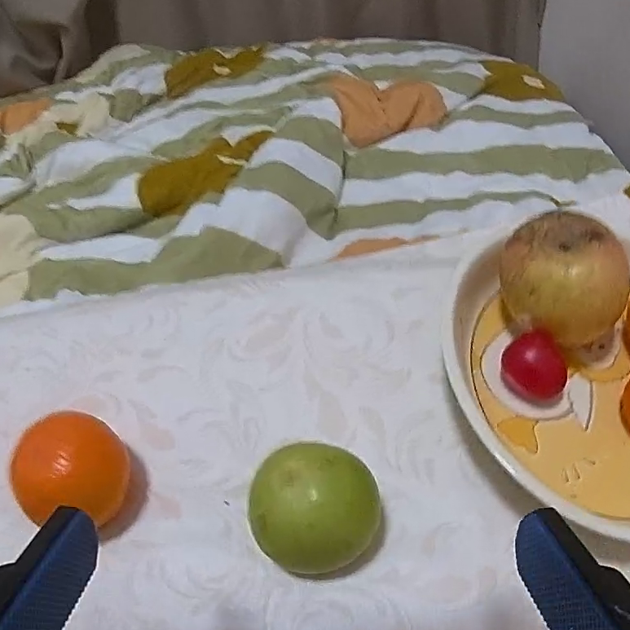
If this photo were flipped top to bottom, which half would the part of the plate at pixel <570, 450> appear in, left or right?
right
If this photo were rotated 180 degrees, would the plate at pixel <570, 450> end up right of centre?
no
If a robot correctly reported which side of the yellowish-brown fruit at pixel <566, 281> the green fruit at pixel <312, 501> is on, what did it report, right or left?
left
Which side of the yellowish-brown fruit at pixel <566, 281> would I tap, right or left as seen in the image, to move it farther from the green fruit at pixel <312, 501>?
left
